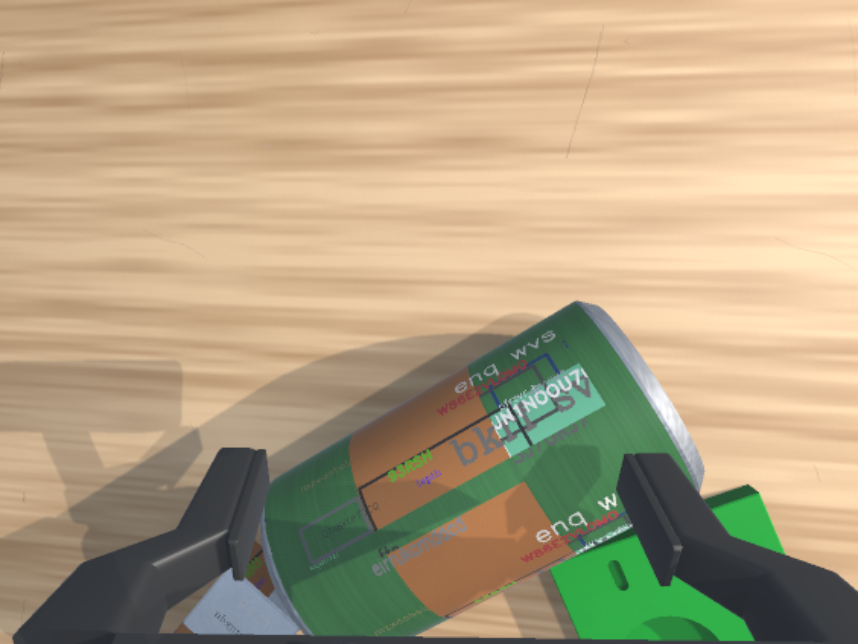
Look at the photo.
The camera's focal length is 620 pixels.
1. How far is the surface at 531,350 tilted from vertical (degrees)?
Roughly 30 deg.
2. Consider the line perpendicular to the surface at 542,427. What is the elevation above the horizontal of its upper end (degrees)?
Roughly 71 deg.
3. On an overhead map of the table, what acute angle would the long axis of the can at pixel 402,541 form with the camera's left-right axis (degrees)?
Roughly 32 deg.
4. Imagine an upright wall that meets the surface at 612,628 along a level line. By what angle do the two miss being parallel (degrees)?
Roughly 90 deg.
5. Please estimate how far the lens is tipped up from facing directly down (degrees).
Roughly 7 deg.
